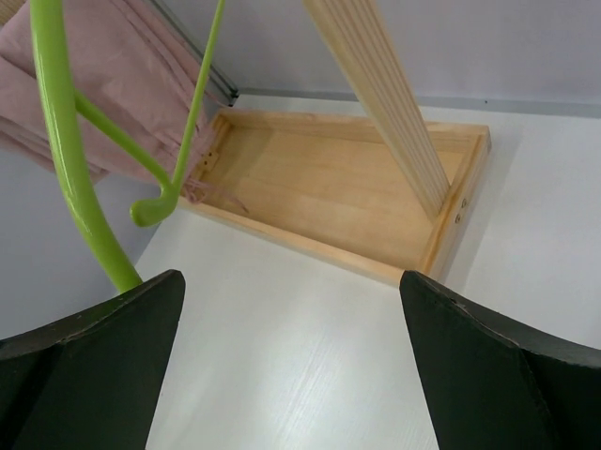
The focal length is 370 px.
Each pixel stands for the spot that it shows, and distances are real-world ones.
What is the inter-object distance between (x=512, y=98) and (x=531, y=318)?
1.085ft

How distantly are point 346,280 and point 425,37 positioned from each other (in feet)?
1.22

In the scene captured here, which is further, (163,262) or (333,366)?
(163,262)

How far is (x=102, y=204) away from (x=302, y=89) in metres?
0.51

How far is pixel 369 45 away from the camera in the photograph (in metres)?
0.26

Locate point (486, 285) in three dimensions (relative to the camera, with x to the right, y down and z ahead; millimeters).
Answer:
(228, 70, 447)

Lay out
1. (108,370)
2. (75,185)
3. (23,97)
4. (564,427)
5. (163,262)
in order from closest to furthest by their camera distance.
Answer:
(564,427), (108,370), (75,185), (23,97), (163,262)

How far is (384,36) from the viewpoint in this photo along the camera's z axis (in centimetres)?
27.5

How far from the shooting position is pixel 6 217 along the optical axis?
0.68 meters

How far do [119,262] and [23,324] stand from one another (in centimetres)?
82.6

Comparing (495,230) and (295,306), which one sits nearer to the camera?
(495,230)

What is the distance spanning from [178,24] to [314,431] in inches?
32.79

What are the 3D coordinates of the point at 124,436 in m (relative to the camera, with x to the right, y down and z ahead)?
(-0.049, 0.057, 0.100)

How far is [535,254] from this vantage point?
0.44 m

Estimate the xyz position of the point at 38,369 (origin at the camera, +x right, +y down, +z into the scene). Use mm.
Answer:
(-50, 27, 69)

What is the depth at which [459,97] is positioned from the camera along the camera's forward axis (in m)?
0.60

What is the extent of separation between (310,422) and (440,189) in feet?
1.12

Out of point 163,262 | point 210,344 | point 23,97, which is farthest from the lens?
point 163,262

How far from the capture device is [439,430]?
11.4cm

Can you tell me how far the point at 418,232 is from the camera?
515mm

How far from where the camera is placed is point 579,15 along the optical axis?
405 millimetres

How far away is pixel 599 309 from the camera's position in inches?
15.11

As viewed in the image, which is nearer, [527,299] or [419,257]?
[527,299]
